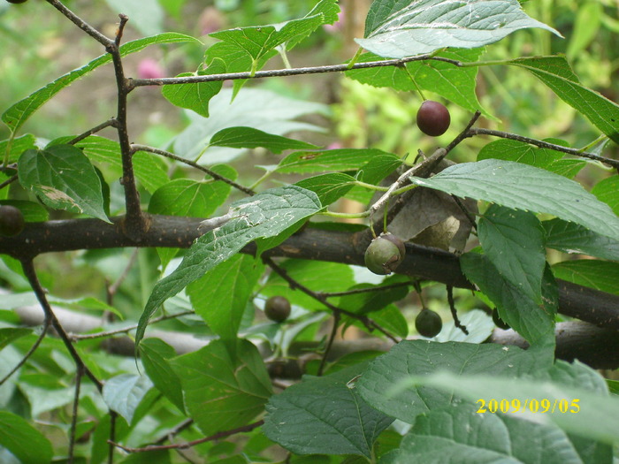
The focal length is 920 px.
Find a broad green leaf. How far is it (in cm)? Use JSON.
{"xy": [431, 363], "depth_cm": 21.5}
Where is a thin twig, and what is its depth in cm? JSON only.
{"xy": [288, 72], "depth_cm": 22.3}
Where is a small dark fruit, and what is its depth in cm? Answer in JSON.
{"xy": [385, 254], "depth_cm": 21.7}
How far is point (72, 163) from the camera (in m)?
0.24
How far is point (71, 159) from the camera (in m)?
0.24
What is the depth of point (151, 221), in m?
0.26
